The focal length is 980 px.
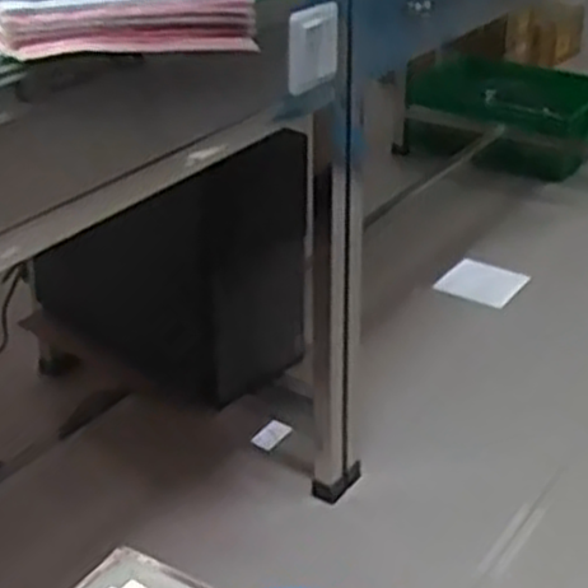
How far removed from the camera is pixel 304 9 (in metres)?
1.00

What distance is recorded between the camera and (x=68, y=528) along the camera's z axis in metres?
1.33

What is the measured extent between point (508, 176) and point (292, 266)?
1024 mm

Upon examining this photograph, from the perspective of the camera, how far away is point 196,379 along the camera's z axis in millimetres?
1335

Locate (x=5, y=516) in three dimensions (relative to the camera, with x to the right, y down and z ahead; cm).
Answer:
(-38.2, 29.4, 130.1)

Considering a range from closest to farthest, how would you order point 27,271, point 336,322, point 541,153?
point 336,322 < point 27,271 < point 541,153

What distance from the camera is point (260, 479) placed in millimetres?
1379

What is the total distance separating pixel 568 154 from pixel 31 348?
1287 mm

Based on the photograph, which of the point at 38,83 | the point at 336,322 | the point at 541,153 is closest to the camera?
the point at 38,83

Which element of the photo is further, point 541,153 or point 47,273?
point 541,153

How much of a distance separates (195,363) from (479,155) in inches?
40.82

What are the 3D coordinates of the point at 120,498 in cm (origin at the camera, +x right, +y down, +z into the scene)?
(-23.8, 28.0, 134.7)

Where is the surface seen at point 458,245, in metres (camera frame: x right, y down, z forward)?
(0.373, -0.111, 2.226)

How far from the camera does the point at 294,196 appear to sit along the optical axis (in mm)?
1250

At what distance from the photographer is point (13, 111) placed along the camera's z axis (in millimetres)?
751

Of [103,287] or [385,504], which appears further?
[103,287]

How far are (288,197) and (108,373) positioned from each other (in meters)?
0.63

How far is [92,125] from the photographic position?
0.85 m

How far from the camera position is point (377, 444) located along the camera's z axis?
1495mm

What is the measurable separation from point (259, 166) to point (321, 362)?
0.29 meters

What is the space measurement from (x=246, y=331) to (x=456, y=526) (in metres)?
0.41

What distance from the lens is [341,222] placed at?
48.12 inches

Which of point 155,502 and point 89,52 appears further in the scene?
point 155,502
